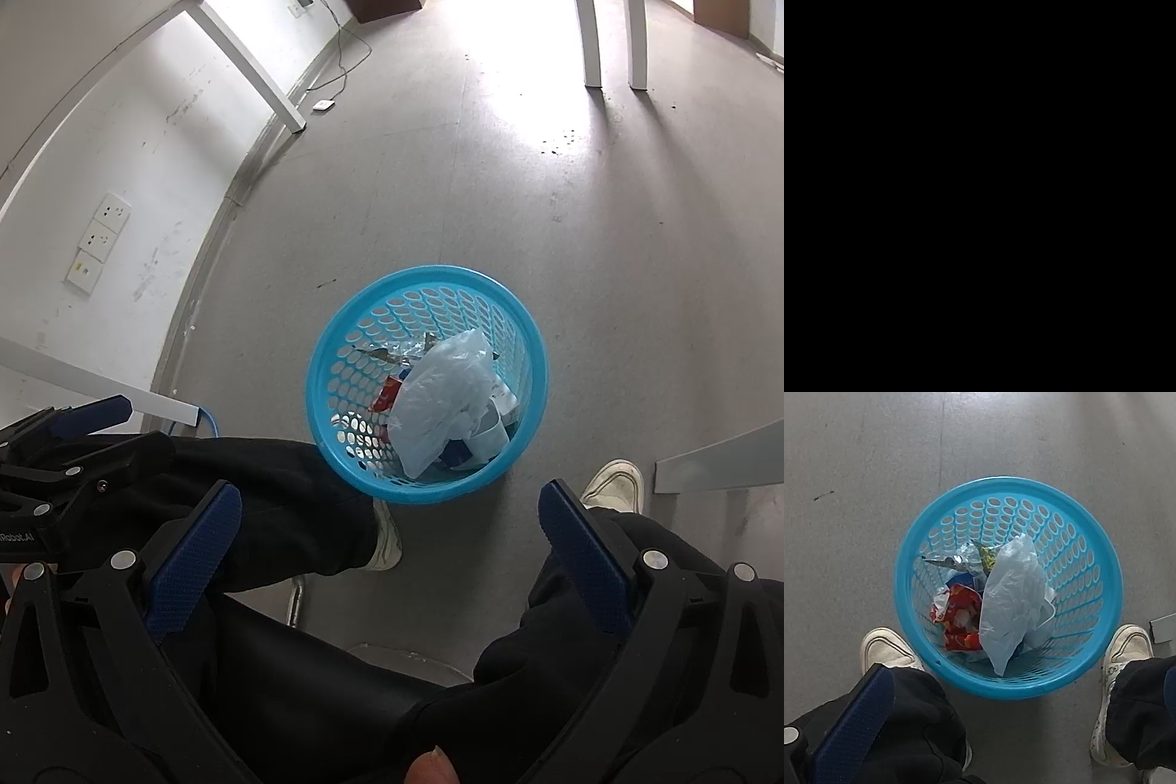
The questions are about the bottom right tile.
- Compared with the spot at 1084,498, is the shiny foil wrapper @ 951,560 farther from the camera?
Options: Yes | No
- No
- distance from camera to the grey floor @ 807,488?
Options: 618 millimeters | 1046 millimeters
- 618 millimeters
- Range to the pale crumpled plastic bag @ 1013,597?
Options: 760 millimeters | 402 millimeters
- 402 millimeters
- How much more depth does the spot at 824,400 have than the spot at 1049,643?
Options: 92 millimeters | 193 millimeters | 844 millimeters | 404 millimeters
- 193 millimeters
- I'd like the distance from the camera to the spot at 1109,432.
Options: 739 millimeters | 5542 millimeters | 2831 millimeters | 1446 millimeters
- 739 millimeters
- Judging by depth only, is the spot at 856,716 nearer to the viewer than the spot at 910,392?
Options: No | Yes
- Yes
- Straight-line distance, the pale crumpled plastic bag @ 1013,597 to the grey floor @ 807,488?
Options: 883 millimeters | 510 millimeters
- 510 millimeters
